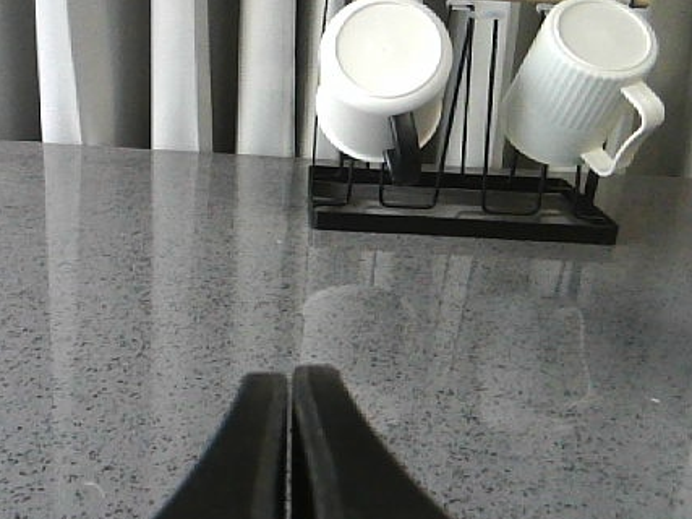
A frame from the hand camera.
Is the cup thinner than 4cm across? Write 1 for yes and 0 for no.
0
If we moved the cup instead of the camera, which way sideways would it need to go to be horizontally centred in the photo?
left
